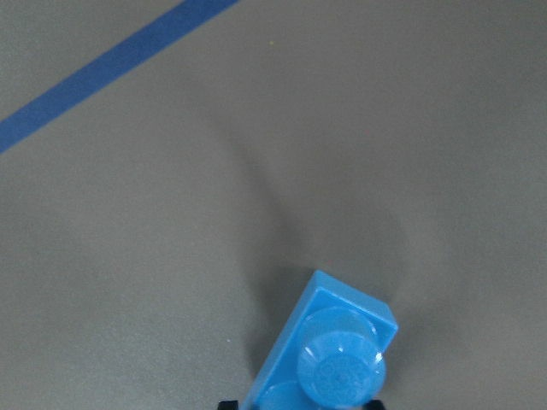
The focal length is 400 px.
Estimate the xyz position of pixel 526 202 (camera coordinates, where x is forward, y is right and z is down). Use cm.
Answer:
(14.3, 9.1, -0.2)

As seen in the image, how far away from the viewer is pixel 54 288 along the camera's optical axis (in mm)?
163

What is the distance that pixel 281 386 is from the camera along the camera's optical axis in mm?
142

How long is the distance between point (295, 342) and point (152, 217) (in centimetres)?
7.1

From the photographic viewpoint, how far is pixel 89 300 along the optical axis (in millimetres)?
163

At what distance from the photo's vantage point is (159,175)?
0.151 m

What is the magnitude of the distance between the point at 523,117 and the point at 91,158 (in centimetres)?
15.8

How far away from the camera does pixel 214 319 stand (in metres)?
0.160

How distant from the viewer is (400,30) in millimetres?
136

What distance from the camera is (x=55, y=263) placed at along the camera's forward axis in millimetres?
161

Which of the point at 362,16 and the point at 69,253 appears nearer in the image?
the point at 362,16

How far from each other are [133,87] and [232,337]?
10.4 centimetres

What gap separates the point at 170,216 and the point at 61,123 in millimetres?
54

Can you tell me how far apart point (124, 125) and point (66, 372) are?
109 millimetres

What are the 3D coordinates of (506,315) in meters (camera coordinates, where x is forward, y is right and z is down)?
(0.152, 0.089, 0.041)

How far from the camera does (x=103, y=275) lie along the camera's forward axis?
0.526 feet

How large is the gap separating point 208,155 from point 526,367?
148 mm

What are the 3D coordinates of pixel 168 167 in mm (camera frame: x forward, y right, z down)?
(150, -40, -15)

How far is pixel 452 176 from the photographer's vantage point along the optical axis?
14.3cm

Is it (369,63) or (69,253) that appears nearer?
(369,63)
